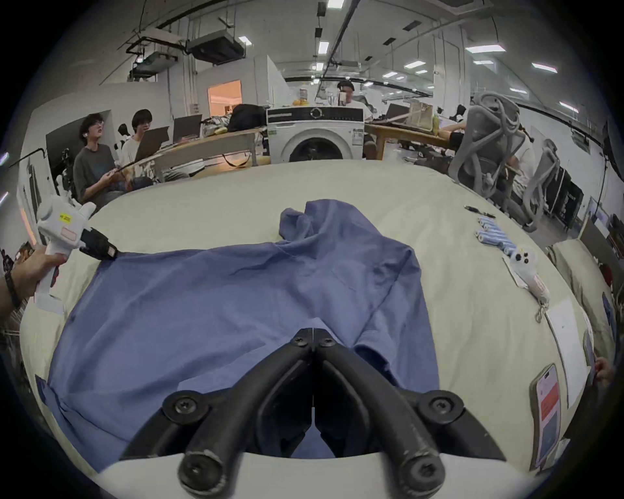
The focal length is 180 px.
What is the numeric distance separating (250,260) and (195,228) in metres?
0.214

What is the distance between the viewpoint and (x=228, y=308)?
0.605ft

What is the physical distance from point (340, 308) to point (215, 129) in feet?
4.374

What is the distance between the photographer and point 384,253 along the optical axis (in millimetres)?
237

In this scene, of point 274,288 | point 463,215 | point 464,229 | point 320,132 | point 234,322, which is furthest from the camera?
point 320,132

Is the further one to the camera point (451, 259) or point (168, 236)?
point (168, 236)

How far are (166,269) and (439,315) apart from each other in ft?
1.219

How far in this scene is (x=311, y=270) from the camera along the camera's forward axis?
223mm

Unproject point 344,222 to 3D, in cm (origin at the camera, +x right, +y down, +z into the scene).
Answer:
(4.9, -4.2, 27.3)

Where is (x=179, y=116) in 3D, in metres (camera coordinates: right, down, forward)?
(-3.876, -3.926, 3.540)

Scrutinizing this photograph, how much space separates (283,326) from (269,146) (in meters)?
1.106

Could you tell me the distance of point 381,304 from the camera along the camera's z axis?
0.181m

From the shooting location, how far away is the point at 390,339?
13.6 centimetres

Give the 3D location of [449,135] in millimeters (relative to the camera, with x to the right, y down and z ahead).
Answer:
(905, -748, 832)

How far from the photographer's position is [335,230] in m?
0.259

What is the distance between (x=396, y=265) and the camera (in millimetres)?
219

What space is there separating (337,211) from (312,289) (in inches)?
5.39

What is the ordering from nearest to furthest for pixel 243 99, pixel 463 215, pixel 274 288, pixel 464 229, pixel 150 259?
pixel 274 288, pixel 150 259, pixel 464 229, pixel 463 215, pixel 243 99

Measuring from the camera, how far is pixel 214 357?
14.1 cm

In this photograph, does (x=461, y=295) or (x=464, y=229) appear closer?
(x=461, y=295)

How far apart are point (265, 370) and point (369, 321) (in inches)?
5.01

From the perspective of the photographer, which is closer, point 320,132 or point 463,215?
point 463,215

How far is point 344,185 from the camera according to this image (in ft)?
1.631
